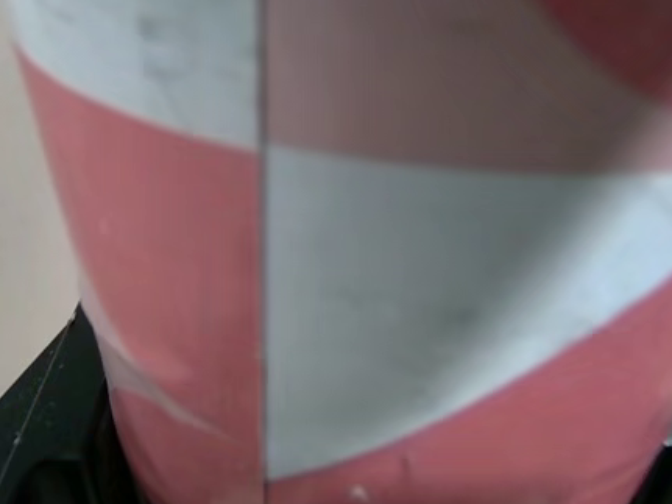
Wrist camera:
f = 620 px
* **the point at (33, 447) depth value:** 0.060 m
* **the point at (130, 83) depth (from camera):** 0.049 m
* **the point at (427, 99) depth:** 0.044 m
* **estimated depth of the point at (515, 223):** 0.049 m
* **distance from camera to the point at (142, 283):** 0.056 m
